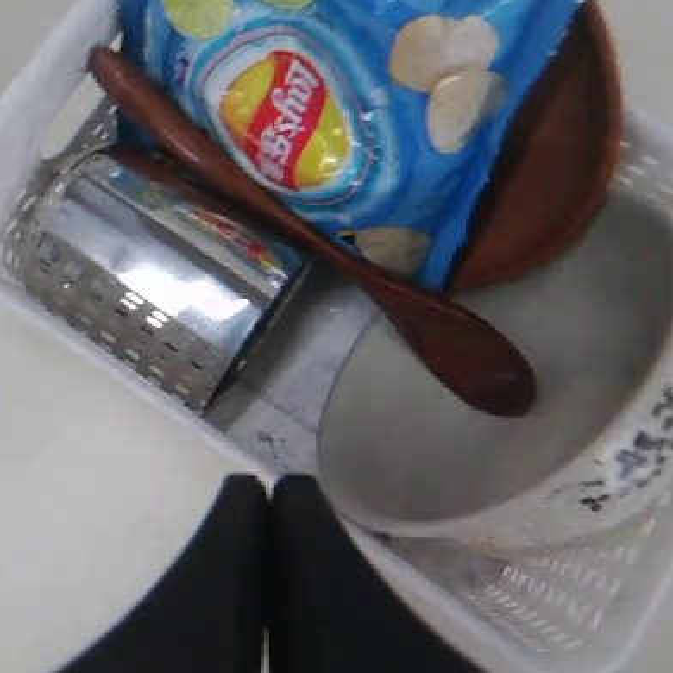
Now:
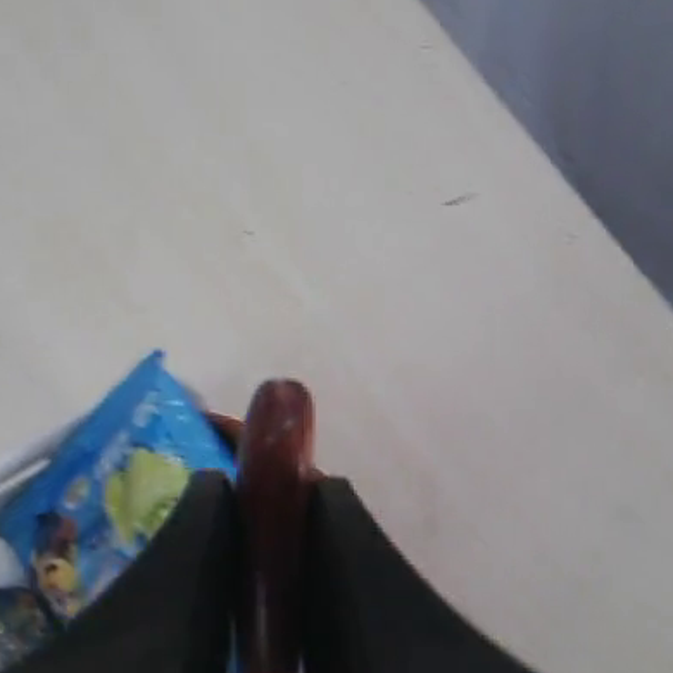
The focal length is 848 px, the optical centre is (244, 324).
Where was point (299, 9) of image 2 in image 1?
out of view
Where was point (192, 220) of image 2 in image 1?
hidden
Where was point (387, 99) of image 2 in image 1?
out of view
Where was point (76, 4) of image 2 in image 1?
out of view
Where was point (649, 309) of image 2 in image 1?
out of view
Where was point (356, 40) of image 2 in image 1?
out of view
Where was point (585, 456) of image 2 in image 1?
out of view
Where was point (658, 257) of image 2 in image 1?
out of view
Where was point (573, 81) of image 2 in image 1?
out of view
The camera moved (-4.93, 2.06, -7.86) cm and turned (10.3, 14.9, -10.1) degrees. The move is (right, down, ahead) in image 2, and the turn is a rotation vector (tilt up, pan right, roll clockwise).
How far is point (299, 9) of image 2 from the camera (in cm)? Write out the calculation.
Match in image 1: out of view, so can't triangulate
Depth by eye ≈ 47.9 cm
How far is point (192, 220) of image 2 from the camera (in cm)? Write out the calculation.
Match in image 1: hidden, so can't triangulate
Depth by eye ≈ 41.5 cm
